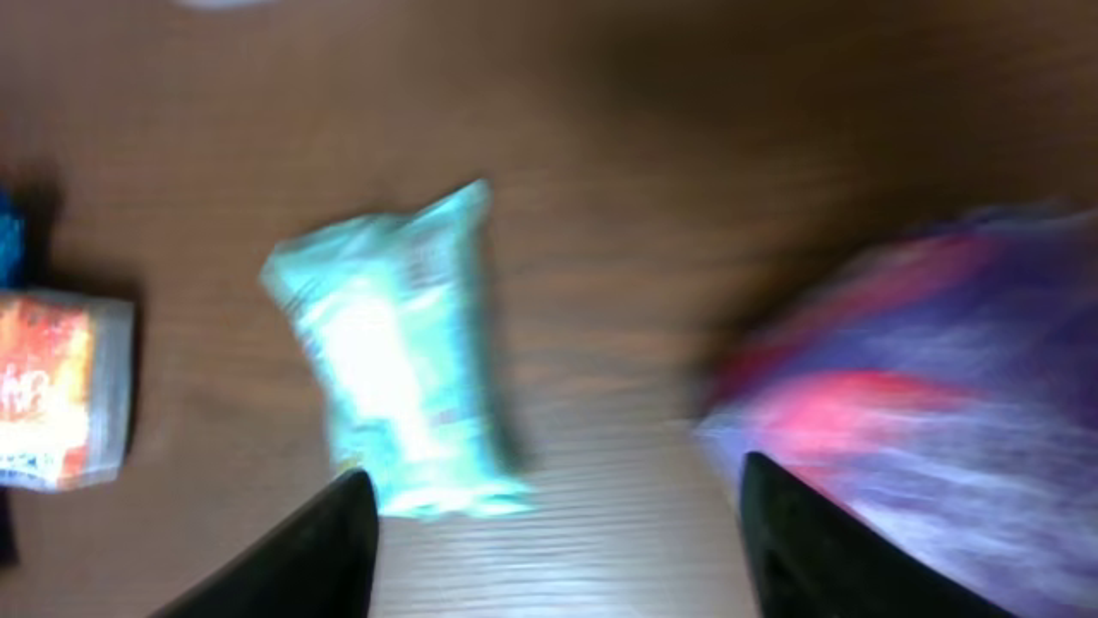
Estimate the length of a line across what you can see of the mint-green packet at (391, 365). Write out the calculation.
Actual size ≈ 11.8 cm
Endpoints: (373, 214), (410, 516)
Size in pixels = √((410 − 373)² + (516 − 214)²) = 304 px
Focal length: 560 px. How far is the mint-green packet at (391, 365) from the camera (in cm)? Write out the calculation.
Distance = focal length × actual size ÷ size in pixels = 560 × 11.8 ÷ 304 = 21.7 cm
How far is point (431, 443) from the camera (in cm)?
20.7
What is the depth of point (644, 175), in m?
0.224
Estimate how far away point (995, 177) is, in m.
0.214
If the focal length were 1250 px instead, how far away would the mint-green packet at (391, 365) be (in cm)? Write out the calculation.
Distance = focal length × actual size ÷ size in pixels = 1250 × 11.8 ÷ 304 = 48.5 cm
